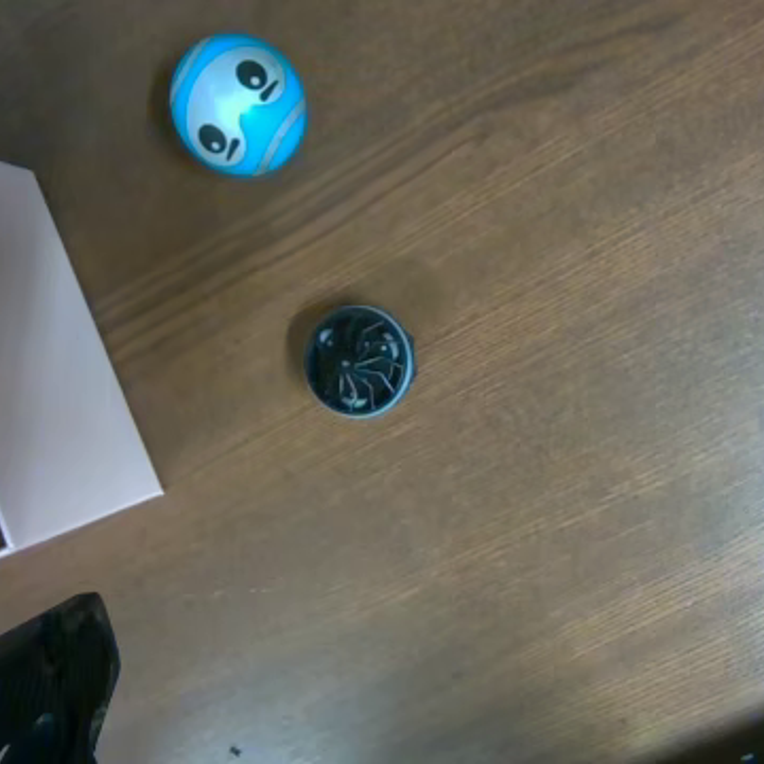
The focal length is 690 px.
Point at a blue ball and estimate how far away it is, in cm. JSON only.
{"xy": [236, 98], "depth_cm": 28.8}
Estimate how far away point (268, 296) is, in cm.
35.2
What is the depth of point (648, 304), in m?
0.321
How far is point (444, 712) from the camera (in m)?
0.353
